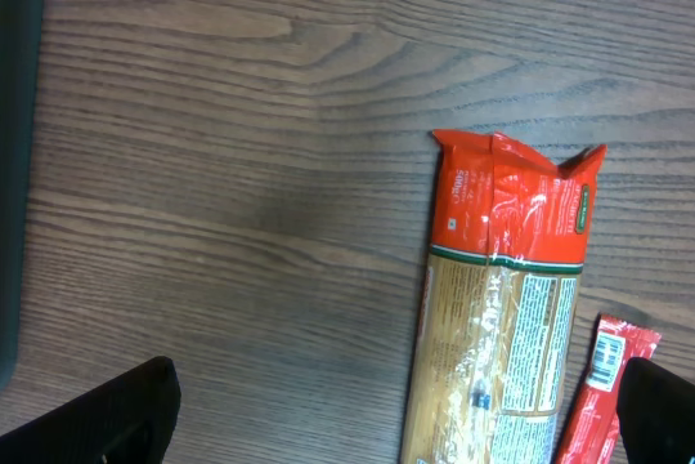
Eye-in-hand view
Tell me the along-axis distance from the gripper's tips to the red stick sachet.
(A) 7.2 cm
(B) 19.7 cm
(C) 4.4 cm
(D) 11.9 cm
(D) 11.9 cm
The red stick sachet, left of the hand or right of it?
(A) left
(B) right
(B) right
